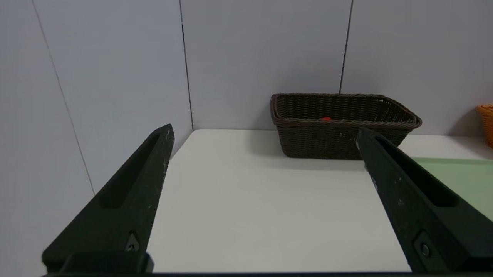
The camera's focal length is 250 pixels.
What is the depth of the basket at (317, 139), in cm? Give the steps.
Real span ~ 26.0 cm
Edges: (276, 125), (416, 127)
Span in pixels = sqrt((416 - 276)**2 + (127 - 125)**2) = 140 px
Depth = focal length * real span / span in pixels = 250 * 26.0 / 140 = 46.4 cm
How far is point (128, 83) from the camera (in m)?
0.401
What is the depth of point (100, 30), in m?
0.329
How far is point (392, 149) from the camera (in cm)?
10.0
